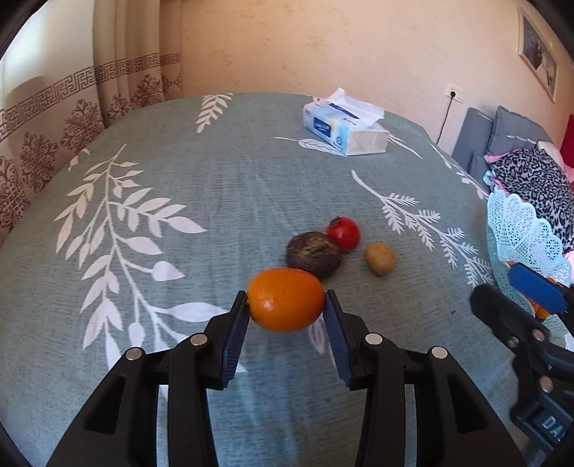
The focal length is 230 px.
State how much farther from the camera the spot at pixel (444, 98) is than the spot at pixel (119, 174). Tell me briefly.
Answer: Just about 0.707 m.
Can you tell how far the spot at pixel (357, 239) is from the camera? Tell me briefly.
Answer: Around 0.182 m.
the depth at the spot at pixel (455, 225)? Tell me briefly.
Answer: 0.236 m.
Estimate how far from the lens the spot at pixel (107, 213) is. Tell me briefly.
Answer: Close to 0.189 m.
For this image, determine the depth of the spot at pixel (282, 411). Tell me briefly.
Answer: Looks like 0.101 m.
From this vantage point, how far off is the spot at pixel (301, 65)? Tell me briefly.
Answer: Roughly 0.842 m.
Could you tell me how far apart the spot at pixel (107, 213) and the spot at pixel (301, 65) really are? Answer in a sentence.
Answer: They're about 1.037 m apart.
